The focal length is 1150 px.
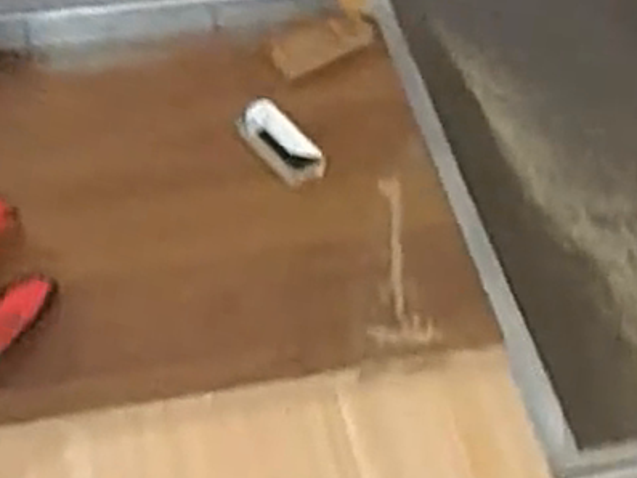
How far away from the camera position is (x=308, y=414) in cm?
71.5

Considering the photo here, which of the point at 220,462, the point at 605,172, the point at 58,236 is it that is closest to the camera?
the point at 220,462

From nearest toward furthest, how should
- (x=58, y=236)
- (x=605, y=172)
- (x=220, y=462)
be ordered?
(x=220, y=462), (x=58, y=236), (x=605, y=172)

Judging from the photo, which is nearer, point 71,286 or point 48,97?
point 71,286

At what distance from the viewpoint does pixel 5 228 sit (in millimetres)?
769

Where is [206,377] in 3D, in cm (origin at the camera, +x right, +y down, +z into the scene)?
(-7.0, 8.6, 71.8)

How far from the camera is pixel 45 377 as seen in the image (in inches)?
27.76

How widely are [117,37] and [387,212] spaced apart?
0.834 ft

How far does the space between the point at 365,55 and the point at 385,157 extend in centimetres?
10.9

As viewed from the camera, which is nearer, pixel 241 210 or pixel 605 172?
pixel 241 210

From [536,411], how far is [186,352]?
23.1 cm

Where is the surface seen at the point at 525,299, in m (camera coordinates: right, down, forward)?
(0.150, 0.043, 0.839)

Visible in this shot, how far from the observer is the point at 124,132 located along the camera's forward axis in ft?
2.759

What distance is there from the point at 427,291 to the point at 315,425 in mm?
126

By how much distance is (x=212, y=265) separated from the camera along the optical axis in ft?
2.549

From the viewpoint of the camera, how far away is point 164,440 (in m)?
0.699

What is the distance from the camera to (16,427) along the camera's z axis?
0.690m

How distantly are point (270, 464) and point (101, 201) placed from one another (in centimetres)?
22.7

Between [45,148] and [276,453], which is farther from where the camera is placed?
[45,148]

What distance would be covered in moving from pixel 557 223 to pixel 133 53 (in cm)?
34.7

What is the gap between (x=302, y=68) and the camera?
892mm

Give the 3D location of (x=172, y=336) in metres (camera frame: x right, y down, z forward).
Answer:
(-0.093, 0.062, 0.732)

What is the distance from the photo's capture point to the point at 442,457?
0.713m
